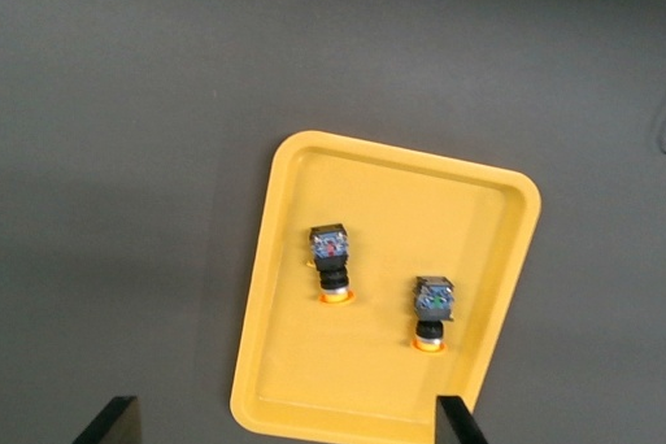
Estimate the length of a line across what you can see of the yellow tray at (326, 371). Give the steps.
True size ≈ 26.6 cm
Edge pixels: (252, 274), (502, 323)
Size in pixels = √((502 − 252)² + (323 − 274)²) = 255 px
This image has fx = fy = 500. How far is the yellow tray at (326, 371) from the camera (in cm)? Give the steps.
Distance from the camera = focal length × true size ÷ size in pixels = 500 × 26.6 ÷ 255 = 52.2 cm
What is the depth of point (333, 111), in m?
0.485
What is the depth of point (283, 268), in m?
0.527
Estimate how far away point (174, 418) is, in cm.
57.8
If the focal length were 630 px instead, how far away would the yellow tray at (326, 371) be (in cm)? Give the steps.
Distance from the camera = focal length × true size ÷ size in pixels = 630 × 26.6 ÷ 255 = 65.7 cm
